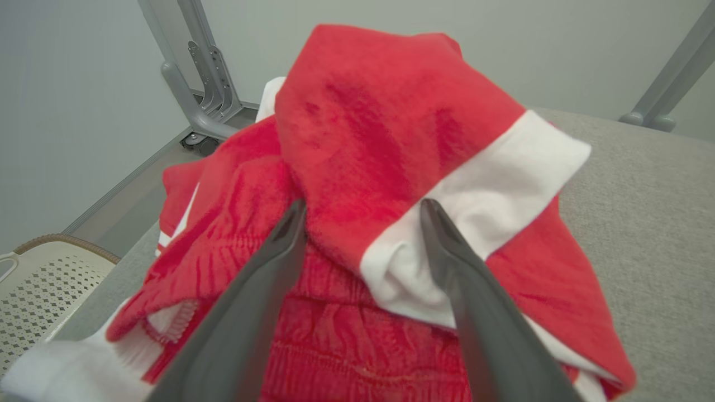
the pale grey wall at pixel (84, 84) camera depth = 47.1 cm
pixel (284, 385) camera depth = 9.1 cm
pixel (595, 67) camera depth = 46.7 cm
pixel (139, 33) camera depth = 53.3 cm
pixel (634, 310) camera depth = 13.6 cm
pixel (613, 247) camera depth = 16.1 cm
